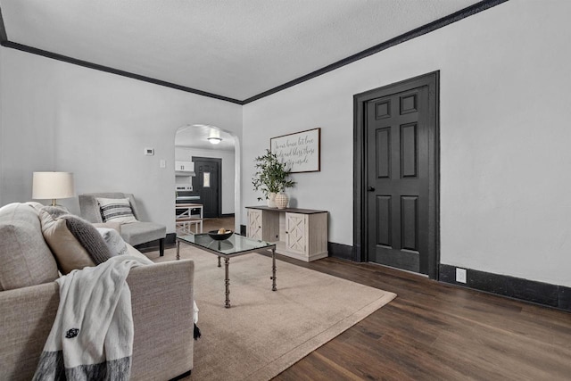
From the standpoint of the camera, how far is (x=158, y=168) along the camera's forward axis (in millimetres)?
4402

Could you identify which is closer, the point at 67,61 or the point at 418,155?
the point at 418,155

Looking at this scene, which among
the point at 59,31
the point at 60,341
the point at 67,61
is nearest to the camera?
the point at 60,341

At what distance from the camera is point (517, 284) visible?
7.83 ft

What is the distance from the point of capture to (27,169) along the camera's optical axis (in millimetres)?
3391

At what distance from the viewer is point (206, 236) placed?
306cm

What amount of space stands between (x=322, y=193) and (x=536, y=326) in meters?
2.56

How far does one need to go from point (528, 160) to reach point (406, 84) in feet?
4.51

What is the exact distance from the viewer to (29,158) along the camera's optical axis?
11.2 feet

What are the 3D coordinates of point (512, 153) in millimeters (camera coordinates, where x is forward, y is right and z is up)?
(2420, 1911, 315)

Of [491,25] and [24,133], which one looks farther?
[24,133]

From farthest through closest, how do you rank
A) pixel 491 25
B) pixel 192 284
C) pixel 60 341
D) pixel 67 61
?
pixel 67 61, pixel 491 25, pixel 192 284, pixel 60 341

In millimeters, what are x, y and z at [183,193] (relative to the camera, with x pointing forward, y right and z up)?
(9086, -3229, -85)

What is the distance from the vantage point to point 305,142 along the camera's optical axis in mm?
4227

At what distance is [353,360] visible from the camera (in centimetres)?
158

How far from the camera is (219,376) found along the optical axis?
1.43 meters

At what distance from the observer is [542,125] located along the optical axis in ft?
7.48

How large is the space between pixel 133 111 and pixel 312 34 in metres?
2.76

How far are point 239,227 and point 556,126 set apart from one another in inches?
176

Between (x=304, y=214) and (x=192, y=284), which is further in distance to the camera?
(x=304, y=214)

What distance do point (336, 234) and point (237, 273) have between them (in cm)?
145

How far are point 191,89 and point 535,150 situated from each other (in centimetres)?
450

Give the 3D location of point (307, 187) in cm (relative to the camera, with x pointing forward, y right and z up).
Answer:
(425, 32, 4)
